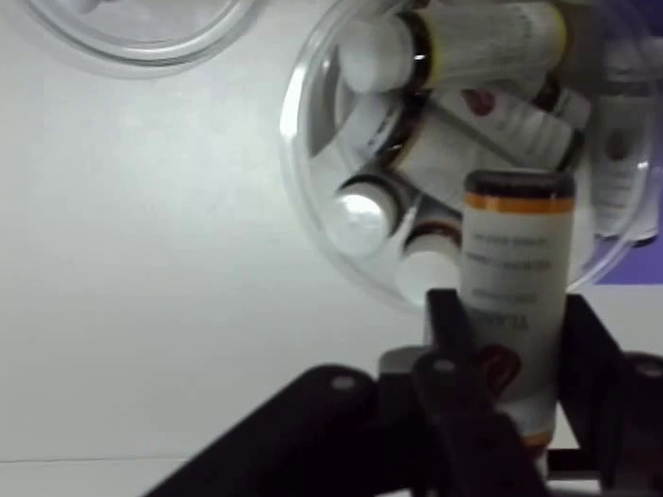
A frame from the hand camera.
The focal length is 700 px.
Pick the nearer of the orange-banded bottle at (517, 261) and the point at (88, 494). the orange-banded bottle at (517, 261)
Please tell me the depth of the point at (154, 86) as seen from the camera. roughly 0.290 meters
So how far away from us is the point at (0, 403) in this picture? roughly 0.360 meters
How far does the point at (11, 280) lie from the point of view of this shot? roughly 0.332 meters
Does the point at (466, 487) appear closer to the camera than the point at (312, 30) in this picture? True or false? true
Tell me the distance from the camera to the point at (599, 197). roughly 0.268 meters
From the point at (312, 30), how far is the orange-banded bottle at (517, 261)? roughly 0.160 meters
